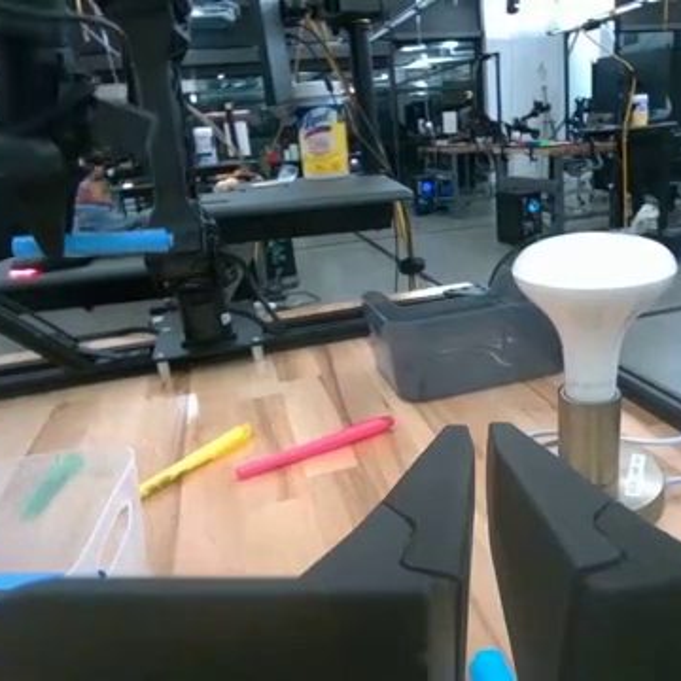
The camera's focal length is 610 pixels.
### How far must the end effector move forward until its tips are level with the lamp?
Around 23.2cm.

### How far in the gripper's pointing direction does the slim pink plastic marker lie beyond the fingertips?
Around 37.2cm.

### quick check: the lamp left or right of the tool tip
Right.

